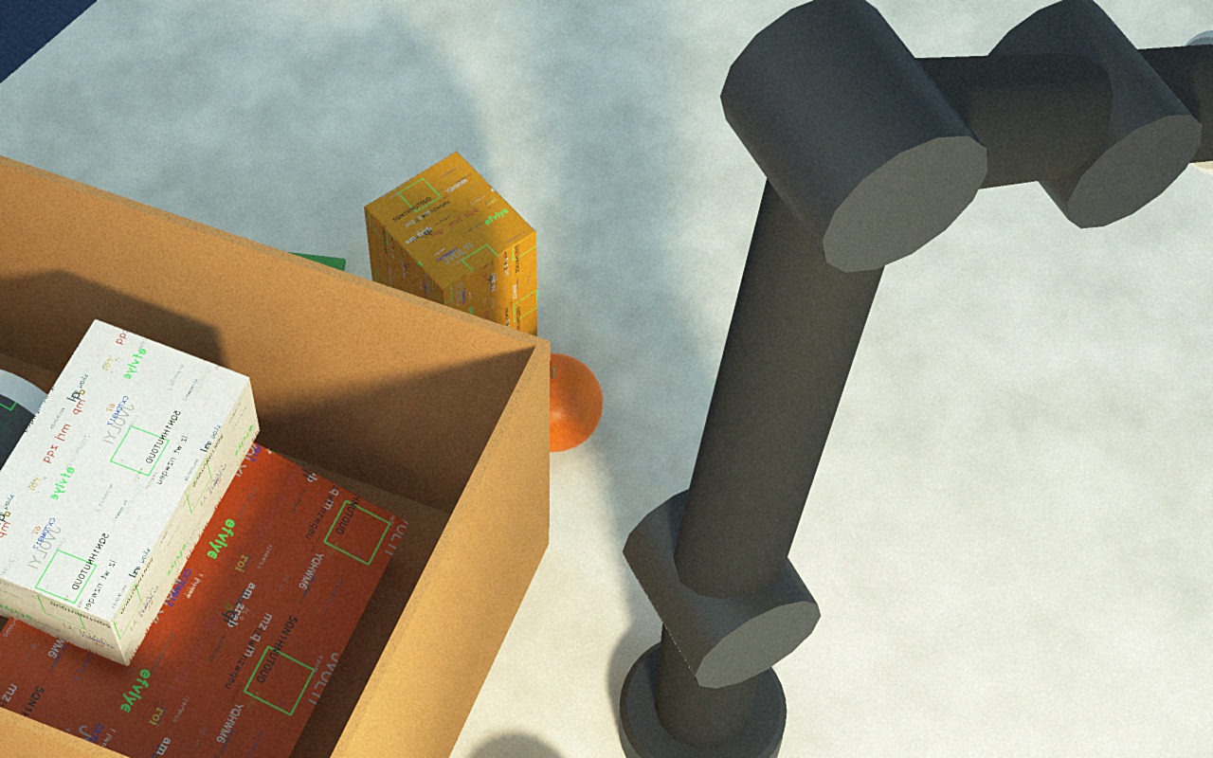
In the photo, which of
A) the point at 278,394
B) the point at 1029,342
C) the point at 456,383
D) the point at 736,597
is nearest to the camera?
the point at 736,597

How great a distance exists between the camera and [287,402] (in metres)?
1.304

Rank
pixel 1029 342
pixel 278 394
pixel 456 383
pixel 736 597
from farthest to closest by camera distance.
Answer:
1. pixel 1029 342
2. pixel 278 394
3. pixel 456 383
4. pixel 736 597

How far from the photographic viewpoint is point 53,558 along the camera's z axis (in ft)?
3.740

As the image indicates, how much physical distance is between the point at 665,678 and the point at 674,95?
0.511 meters

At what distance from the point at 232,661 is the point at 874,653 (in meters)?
0.380

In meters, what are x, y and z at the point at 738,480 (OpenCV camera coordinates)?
(0.061, 0.047, 0.994)

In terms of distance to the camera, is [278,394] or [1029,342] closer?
[278,394]

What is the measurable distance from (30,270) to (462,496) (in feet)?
1.176

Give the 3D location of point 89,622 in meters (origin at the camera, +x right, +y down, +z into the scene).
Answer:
(-0.272, 0.128, 1.137)

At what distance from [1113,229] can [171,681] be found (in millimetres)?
706

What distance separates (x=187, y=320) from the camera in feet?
4.169

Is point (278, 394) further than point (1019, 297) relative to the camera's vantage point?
No

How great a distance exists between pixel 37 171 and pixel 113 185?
0.904 feet

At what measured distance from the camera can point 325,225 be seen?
1465mm

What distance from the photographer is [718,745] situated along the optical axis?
1220 millimetres

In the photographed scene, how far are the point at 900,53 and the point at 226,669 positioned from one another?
0.575m

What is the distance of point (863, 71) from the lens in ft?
2.657

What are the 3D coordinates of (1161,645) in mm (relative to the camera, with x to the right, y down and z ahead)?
(335, 161, 1305)

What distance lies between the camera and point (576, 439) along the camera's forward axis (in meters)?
1.341

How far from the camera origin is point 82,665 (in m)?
1.180

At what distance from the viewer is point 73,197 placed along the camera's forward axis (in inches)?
47.53

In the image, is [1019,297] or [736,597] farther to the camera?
[1019,297]
